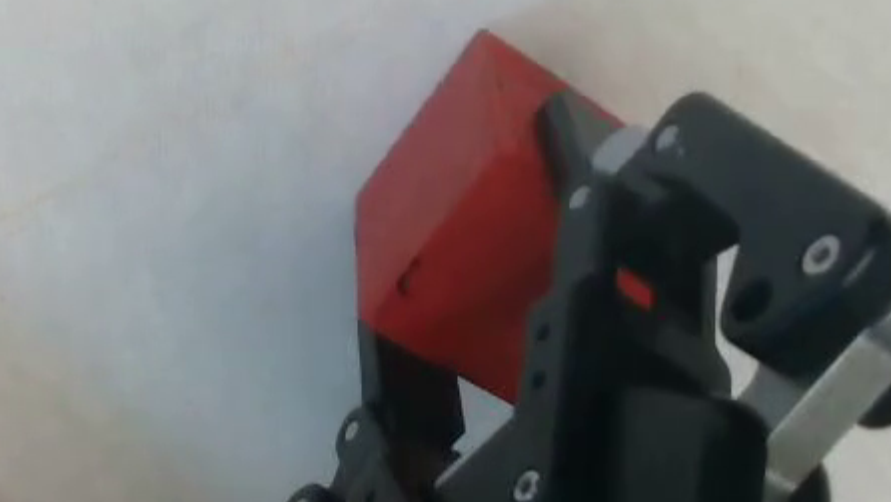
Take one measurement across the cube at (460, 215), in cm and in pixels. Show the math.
Actual size ≈ 6.8 cm
Edges: (419, 356), (510, 47)
Size in pixels = √((510 - 419)² + (356 - 47)²) = 322 px
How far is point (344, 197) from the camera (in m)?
0.285
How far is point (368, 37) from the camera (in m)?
0.260
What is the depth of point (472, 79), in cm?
24.8
